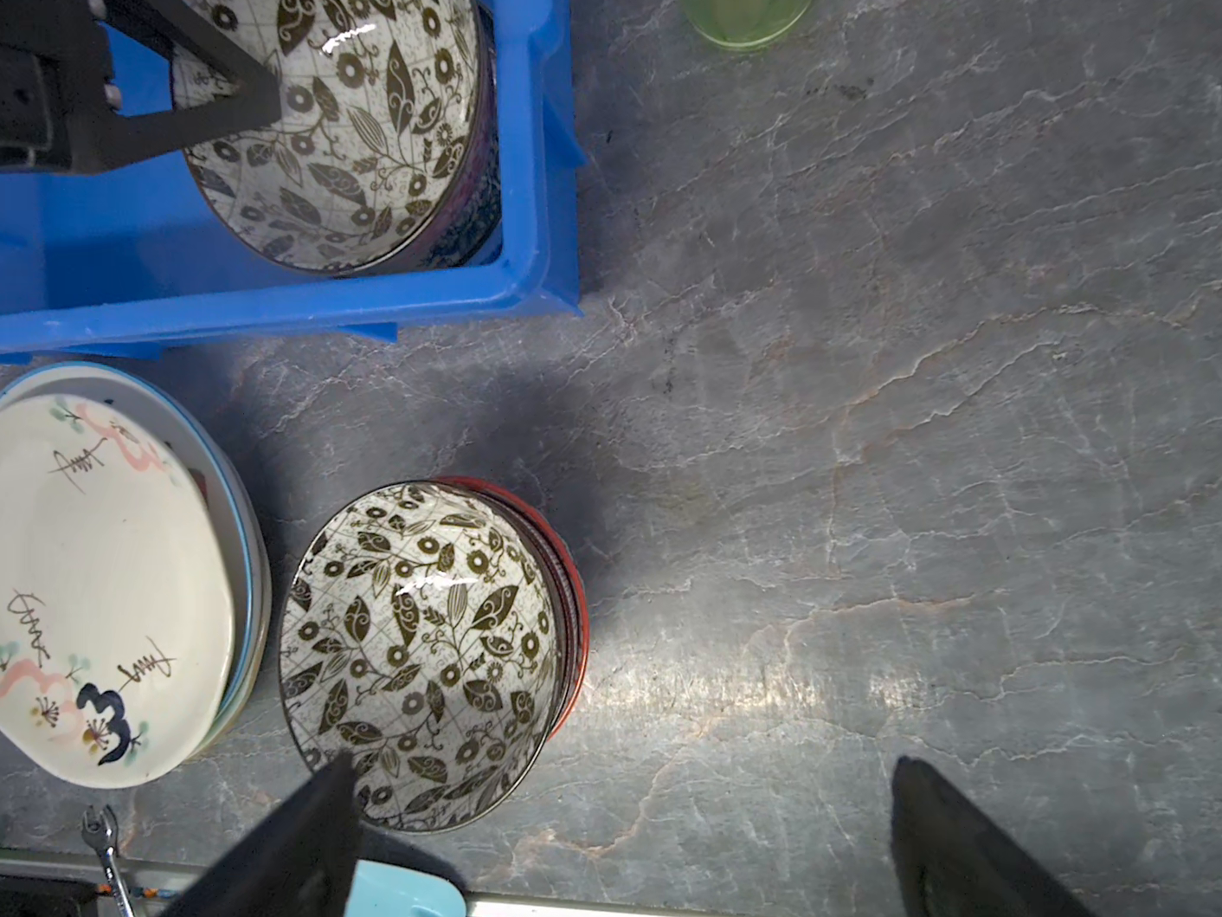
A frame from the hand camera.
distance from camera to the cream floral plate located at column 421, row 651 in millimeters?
Close to 262 millimeters.
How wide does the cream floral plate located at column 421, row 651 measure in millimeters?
I'd say 110 millimeters.
